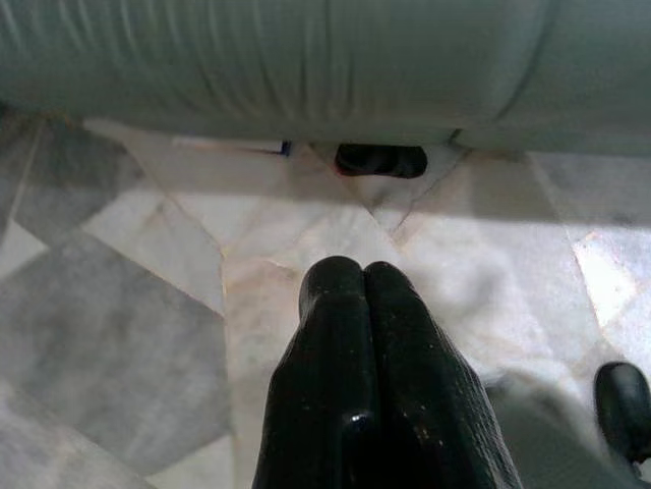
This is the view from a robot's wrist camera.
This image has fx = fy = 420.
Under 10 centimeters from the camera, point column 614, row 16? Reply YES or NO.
NO
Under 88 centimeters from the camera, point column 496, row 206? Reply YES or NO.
YES
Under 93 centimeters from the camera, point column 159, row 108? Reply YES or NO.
YES
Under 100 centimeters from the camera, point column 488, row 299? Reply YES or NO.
YES
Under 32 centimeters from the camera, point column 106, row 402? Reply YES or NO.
NO
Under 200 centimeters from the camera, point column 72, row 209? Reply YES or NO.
YES
